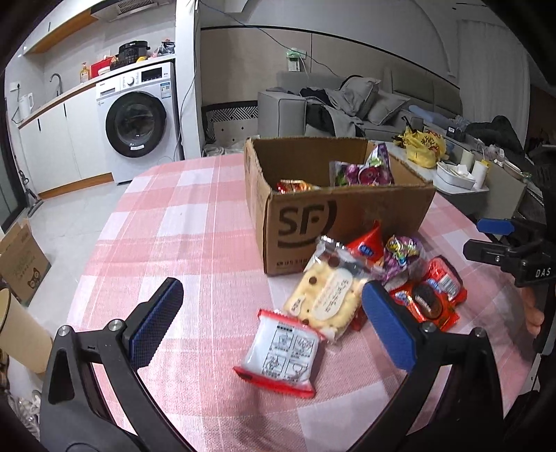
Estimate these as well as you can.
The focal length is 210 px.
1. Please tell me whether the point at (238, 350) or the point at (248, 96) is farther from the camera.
The point at (248, 96).
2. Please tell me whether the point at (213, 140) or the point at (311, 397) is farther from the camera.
The point at (213, 140).
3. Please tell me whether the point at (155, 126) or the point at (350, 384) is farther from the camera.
The point at (155, 126).
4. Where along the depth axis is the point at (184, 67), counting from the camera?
~1.24 meters.
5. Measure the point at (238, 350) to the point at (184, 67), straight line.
~1.76 meters.
